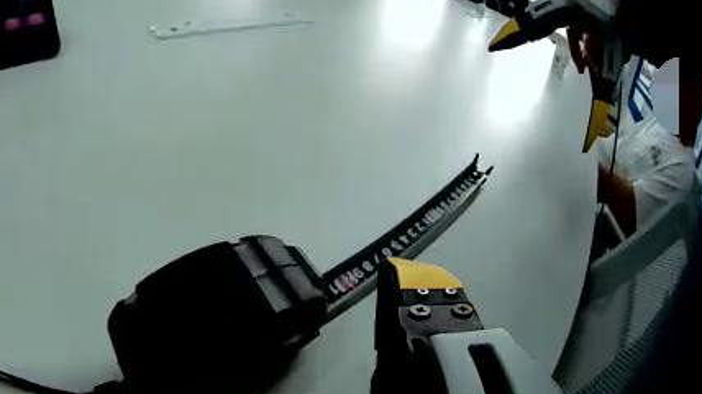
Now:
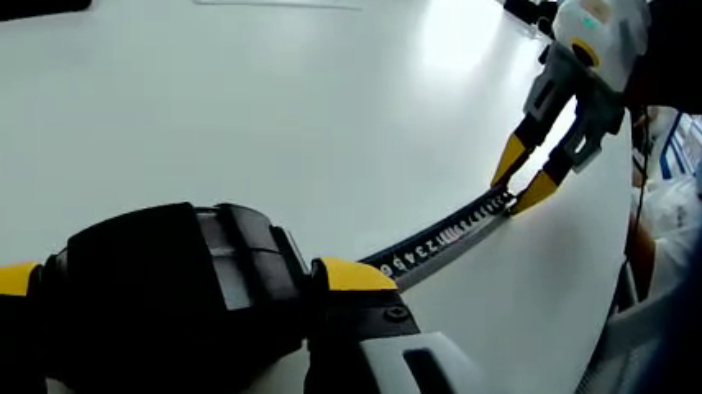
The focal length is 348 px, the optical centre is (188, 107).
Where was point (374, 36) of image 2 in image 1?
[329, 47]
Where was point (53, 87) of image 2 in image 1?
[43, 140]
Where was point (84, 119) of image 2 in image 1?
[81, 168]
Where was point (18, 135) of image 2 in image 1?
[23, 192]
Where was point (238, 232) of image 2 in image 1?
[267, 255]
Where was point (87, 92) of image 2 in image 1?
[77, 141]
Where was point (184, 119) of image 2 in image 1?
[172, 155]
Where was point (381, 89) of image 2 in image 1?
[343, 99]
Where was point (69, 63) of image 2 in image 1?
[53, 113]
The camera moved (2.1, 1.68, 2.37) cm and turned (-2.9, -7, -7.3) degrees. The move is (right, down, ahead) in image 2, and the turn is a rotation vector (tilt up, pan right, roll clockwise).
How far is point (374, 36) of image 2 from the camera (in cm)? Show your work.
Match in image 1: (329, 47)
Lens distortion: too large to triangulate
Depth ≈ 45.0 cm
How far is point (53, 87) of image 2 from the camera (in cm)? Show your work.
Match in image 1: (43, 140)
Lens distortion: too large to triangulate
Depth ≈ 28.4 cm
